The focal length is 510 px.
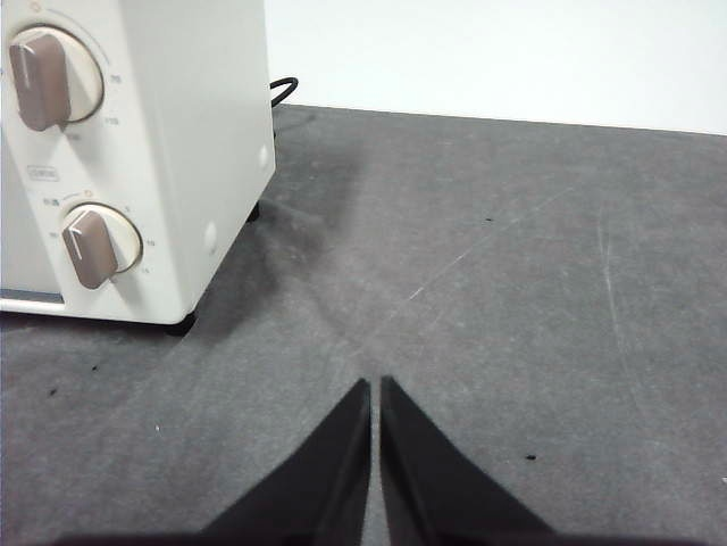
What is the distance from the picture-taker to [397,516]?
9.9 cm

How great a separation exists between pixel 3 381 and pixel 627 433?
322mm

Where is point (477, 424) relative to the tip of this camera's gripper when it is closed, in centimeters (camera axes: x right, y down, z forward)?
(5.2, 4.8, 13.6)

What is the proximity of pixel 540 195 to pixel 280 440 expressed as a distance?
1.157 ft

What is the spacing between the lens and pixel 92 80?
0.200 m

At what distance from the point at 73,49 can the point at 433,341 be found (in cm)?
22.7

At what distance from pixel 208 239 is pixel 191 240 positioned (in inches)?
0.94

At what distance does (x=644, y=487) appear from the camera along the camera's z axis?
0.769 feet

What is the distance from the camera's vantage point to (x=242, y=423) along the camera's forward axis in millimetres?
253

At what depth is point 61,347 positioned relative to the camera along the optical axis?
289mm

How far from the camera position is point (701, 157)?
0.595 metres

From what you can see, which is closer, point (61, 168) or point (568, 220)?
point (61, 168)

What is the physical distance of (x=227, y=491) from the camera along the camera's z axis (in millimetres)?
223

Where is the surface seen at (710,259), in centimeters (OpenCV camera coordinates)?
(26.5, -0.9, 40.4)

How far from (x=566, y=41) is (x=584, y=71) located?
0.043 metres

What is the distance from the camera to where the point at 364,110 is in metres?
0.681

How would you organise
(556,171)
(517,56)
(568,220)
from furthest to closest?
(517,56) → (556,171) → (568,220)

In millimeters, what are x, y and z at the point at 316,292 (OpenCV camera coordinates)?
(-38, 14, 344)

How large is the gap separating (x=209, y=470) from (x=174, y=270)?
0.095 meters

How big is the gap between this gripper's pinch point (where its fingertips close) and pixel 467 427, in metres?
0.151

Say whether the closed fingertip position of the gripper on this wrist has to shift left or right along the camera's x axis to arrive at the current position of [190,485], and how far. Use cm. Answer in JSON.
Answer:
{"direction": "left", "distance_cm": 8.0}

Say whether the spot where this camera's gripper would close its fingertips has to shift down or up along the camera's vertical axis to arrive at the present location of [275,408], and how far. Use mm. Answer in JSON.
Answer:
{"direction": "down", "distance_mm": 40}

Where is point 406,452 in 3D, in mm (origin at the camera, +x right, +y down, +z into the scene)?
(6, 30, 86)

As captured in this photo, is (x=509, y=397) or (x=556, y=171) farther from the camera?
(x=556, y=171)

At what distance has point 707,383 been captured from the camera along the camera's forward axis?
0.291m

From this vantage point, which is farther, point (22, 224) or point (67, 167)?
point (22, 224)

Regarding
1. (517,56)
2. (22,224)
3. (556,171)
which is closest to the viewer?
(22,224)
